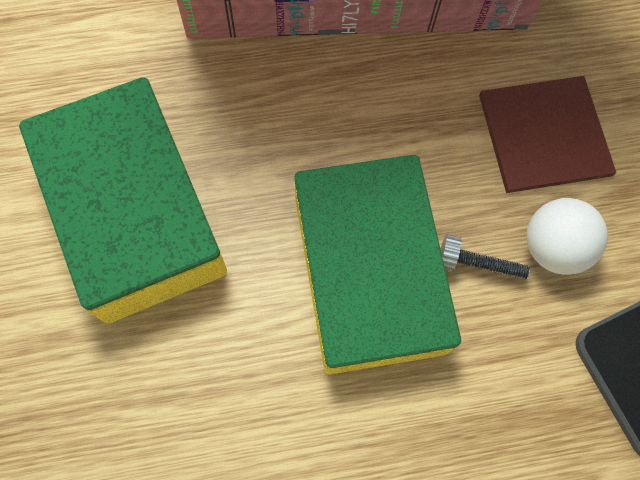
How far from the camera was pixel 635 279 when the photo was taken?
37.6cm

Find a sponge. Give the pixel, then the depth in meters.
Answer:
(374, 264), 0.342 meters

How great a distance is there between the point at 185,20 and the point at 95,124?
89 mm

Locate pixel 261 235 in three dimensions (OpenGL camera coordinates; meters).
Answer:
(-0.032, 0.002, -0.378)

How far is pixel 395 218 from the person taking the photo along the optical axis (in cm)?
35.0

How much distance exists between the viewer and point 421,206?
35.2 cm

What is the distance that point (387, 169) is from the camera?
35.8 centimetres

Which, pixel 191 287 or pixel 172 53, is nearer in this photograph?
pixel 191 287

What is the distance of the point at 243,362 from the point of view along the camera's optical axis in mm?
357

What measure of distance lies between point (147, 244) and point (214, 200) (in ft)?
0.200

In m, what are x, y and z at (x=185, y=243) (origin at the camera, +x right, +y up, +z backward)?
(-0.065, -0.002, -0.334)

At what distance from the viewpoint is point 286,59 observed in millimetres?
412

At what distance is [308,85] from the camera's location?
1.336ft

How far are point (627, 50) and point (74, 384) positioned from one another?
1.212 ft

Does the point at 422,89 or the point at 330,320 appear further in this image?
the point at 422,89

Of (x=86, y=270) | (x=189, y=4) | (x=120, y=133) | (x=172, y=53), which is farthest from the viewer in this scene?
(x=172, y=53)

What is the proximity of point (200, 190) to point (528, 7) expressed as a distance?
0.709 ft

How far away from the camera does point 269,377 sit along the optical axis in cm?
35.5

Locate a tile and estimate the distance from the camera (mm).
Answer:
(546, 134), 395 mm
